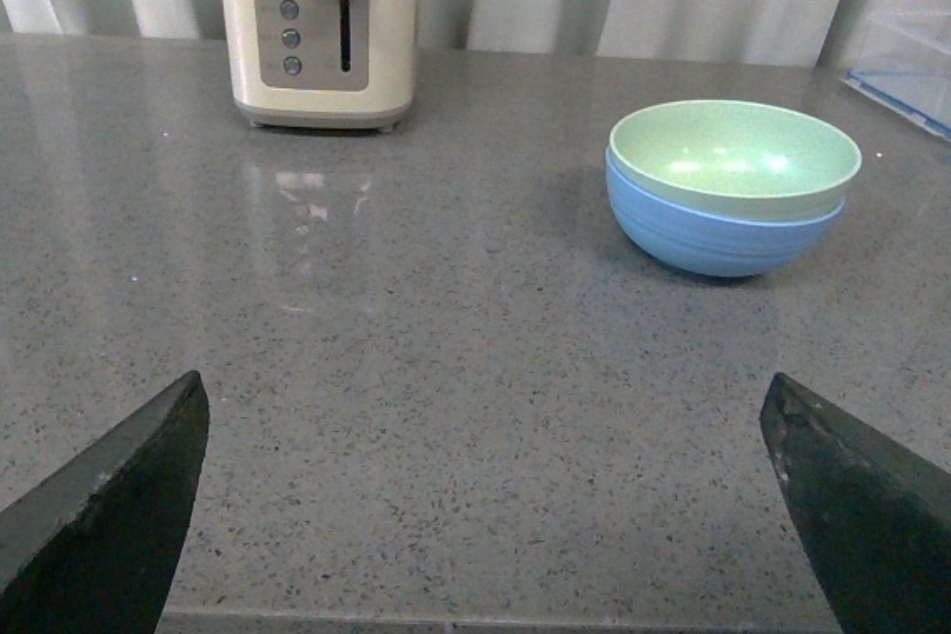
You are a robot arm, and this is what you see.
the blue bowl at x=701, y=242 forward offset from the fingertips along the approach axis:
24 centimetres
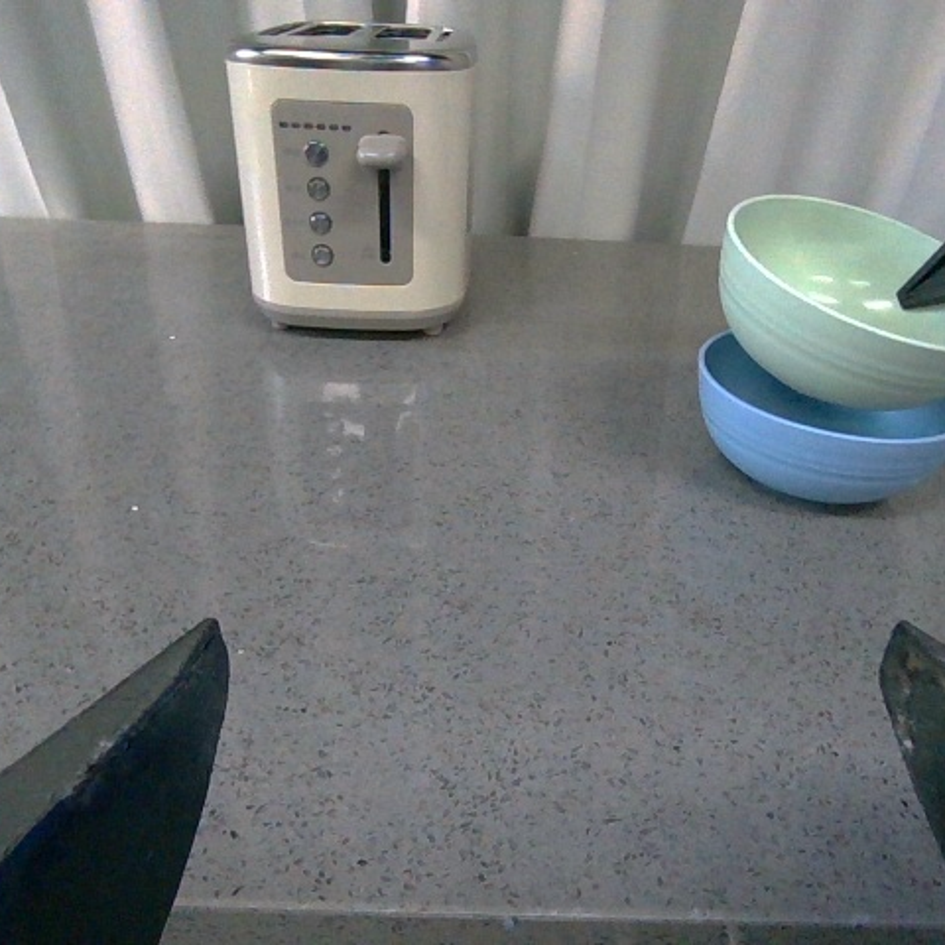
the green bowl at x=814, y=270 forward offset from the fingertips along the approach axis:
35 centimetres
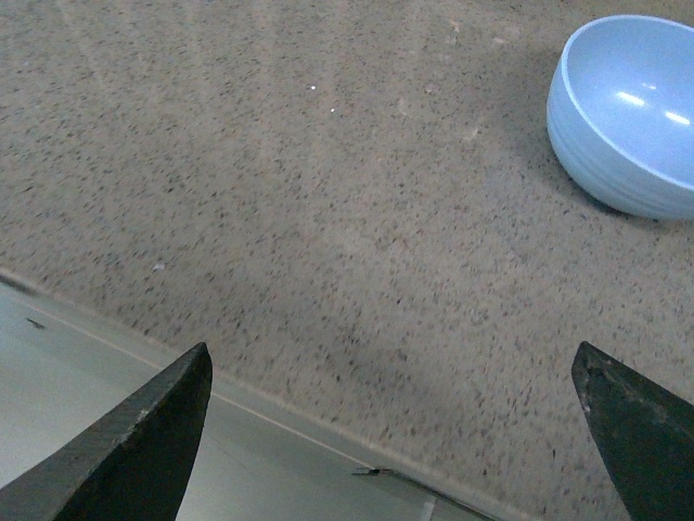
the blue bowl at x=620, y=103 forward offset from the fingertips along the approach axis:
23 centimetres
